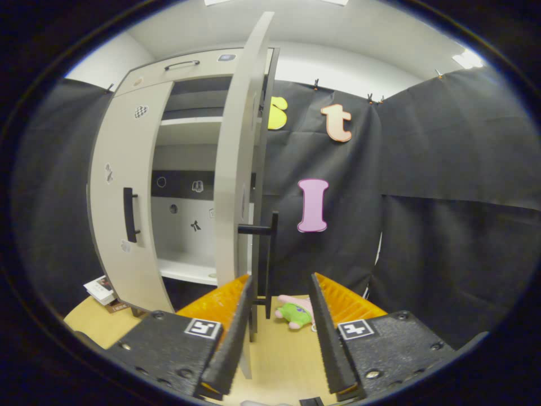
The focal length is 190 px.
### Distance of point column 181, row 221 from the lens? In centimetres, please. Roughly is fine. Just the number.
37

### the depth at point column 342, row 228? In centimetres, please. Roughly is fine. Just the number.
48

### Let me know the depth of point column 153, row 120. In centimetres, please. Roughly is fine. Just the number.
17

